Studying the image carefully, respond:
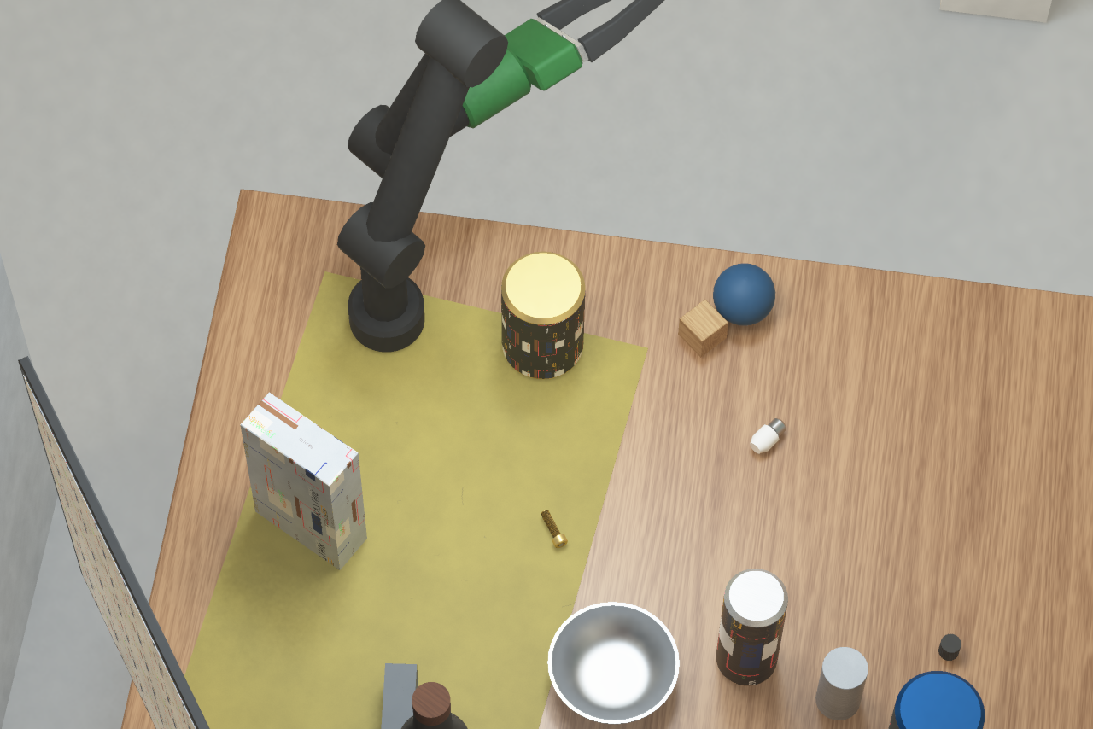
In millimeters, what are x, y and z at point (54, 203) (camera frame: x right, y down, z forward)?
(-585, -191, 3744)

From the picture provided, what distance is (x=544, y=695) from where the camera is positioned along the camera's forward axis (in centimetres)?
270.4

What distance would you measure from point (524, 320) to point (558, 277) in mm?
50

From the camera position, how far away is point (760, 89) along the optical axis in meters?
3.827

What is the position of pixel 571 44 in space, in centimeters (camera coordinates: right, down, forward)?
(2.2, -28.3, 278.7)

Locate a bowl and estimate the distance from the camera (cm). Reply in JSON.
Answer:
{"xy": [613, 662], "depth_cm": 271.4}

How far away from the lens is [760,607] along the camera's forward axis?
259.9cm

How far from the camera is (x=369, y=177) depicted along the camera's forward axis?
12.348ft

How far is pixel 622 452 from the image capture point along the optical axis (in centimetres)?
281.6

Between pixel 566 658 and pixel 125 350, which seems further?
pixel 125 350

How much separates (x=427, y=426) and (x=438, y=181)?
0.975 meters

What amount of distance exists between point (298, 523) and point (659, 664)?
1.101 feet

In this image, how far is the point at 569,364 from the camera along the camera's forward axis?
2.840 m

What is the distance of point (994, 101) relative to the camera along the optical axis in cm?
382.1

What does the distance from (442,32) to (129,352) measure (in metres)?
1.158

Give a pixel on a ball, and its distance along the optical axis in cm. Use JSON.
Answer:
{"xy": [744, 294], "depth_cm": 283.2}

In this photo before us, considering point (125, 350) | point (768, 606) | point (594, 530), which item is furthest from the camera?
point (125, 350)

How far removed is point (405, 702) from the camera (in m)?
2.656

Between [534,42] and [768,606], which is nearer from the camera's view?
[768,606]
